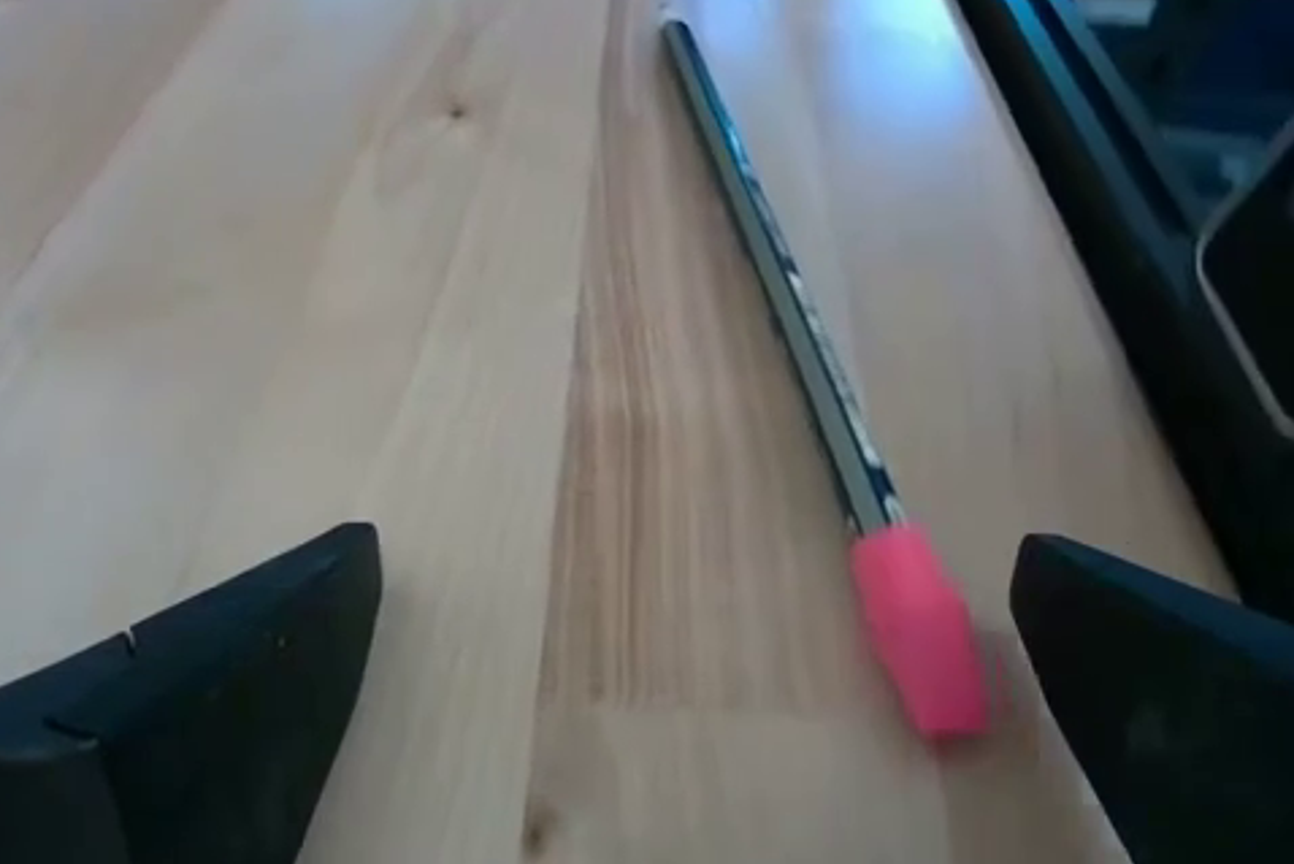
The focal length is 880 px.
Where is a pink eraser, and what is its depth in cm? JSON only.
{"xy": [910, 599], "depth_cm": 10.8}
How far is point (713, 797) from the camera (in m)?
0.101
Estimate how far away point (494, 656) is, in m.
0.110
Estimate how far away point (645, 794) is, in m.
0.100
